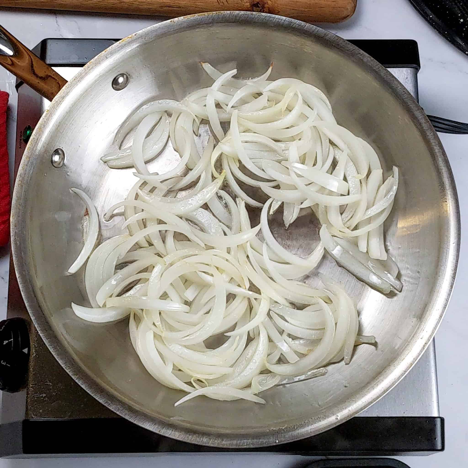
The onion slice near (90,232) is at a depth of 53.7 cm.
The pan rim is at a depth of 47.4 cm.
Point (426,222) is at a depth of 51.8 cm.
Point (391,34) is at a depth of 63.6 cm.
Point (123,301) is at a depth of 50.2 cm.
